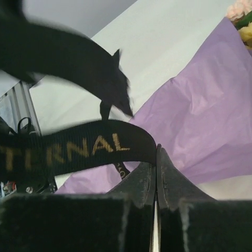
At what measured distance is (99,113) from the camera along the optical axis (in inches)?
19.85

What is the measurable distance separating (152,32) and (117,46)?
96 millimetres

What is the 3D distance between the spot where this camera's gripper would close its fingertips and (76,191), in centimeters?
26.7

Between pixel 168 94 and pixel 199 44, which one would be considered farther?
pixel 199 44

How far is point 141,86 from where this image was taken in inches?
18.79

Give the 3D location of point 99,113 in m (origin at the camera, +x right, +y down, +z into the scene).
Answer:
(-0.055, -0.028, 0.506)

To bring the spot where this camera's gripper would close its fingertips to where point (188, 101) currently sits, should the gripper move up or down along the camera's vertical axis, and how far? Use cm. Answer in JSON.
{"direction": "up", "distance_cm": 5.4}

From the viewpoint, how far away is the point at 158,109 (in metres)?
0.36

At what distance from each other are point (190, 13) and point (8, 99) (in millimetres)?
571

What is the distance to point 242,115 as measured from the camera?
272mm

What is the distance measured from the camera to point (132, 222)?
0.04 m

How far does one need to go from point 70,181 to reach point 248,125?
0.29m

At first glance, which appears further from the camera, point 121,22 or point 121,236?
point 121,22

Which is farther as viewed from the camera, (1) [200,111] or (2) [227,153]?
(1) [200,111]

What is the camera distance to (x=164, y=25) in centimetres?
53.7

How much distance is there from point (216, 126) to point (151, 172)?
0.766 feet

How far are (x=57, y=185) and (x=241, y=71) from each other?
1.277 ft

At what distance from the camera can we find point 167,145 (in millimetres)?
343

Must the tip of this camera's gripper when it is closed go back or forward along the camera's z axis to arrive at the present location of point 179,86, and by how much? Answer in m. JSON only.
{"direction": "forward", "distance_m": 0.205}

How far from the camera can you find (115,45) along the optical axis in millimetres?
597

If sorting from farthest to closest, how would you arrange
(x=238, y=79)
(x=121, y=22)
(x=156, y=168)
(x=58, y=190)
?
(x=121, y=22) > (x=58, y=190) > (x=238, y=79) > (x=156, y=168)

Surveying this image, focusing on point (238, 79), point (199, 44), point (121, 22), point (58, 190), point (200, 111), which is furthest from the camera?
point (121, 22)

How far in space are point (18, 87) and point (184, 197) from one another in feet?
2.49

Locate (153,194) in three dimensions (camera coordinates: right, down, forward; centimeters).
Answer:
(1.0, 2.4, 7.8)

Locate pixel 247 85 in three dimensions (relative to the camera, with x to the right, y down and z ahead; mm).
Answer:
(160, -54, 278)

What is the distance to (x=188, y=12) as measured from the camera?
20.28 inches

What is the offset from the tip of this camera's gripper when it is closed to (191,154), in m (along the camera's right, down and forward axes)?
(0.073, 0.025, 0.166)
